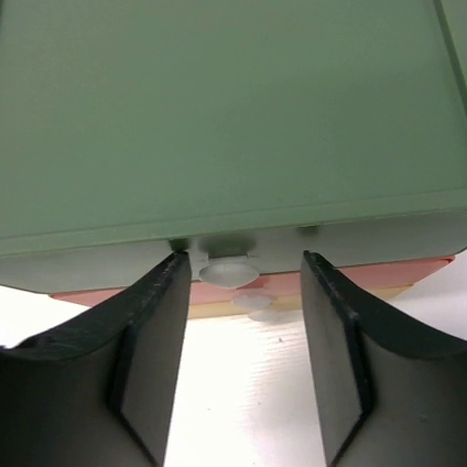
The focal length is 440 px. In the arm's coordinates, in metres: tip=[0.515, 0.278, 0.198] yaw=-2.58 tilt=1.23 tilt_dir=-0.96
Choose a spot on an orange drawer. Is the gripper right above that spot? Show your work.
Orange drawer: pixel (370, 267)
Going straight down, the gripper lands at: (244, 261)
Error right in the picture ≈ 0.049 m
Error up in the picture ≈ 0.008 m
Picture right, in the arm's axes = (cos(yaw), sin(yaw)) = (cos(-2.58), sin(-2.58)) = (-0.846, -0.533)
Picture up, in the arm's axes = (-sin(yaw), cos(yaw)) = (0.533, -0.846)
Move = error right × picture right + error up × picture up = 0.049 × (-0.846, -0.533) + 0.008 × (0.533, -0.846) = (-0.037, -0.033) m
New position = tip + move = (0.515, 0.278) + (-0.037, -0.033) = (0.478, 0.245) m
Length of the move = √((-0.037)² + (-0.033)²) = 0.050 m
Lined up (within 0.02 m)? 0.050 ≥ 0.02, so no
